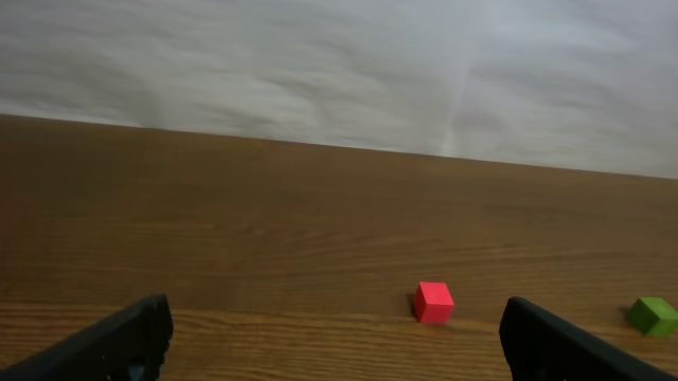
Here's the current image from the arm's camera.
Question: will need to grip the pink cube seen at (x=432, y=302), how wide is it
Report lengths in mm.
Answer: 36

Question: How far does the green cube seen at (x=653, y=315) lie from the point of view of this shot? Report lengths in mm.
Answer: 330

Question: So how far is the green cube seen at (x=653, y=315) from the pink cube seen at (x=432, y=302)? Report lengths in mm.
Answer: 224

